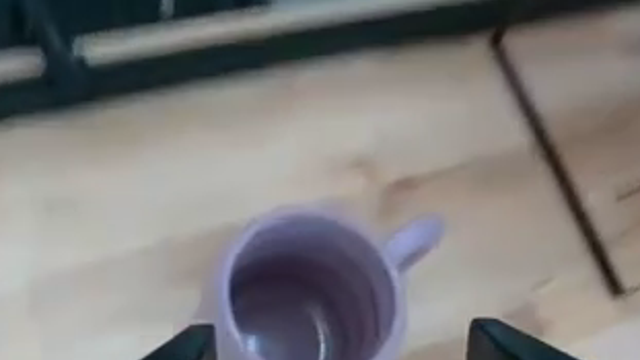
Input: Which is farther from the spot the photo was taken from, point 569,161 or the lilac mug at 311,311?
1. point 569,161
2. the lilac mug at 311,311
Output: 1
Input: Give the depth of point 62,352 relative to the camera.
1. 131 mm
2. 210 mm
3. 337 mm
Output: 3
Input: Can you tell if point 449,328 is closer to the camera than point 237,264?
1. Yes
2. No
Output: 2
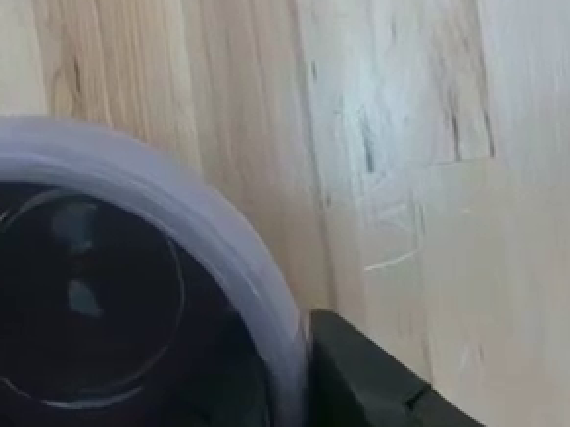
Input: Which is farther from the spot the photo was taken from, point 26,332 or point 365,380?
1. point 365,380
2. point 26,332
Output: 2
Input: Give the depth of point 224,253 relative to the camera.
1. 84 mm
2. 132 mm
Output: 1
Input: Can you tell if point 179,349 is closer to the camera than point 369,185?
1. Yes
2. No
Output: 1
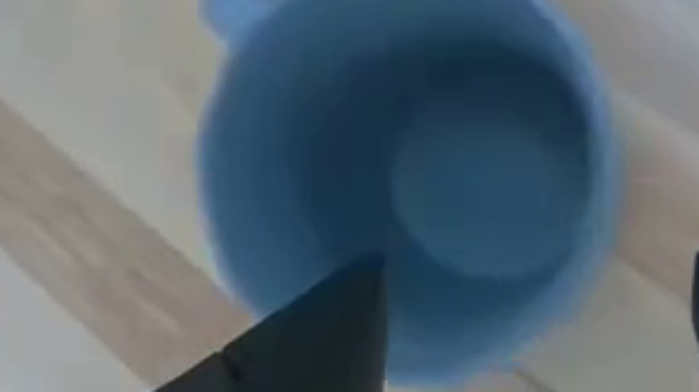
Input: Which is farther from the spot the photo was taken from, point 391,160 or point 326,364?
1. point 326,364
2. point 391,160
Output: 2
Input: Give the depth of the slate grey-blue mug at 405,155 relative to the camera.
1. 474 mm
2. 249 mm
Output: 2
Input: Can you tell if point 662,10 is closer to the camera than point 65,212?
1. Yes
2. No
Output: 1
